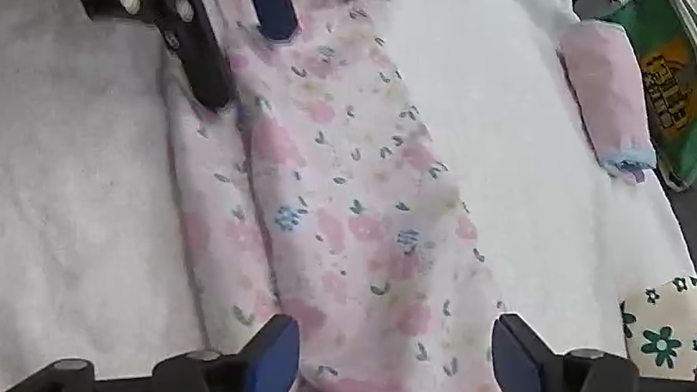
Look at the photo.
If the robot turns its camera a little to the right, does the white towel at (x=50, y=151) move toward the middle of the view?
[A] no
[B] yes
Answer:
A
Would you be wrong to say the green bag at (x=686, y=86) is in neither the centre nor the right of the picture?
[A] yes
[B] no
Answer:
A
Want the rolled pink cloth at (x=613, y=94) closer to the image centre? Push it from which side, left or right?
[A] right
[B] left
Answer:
A
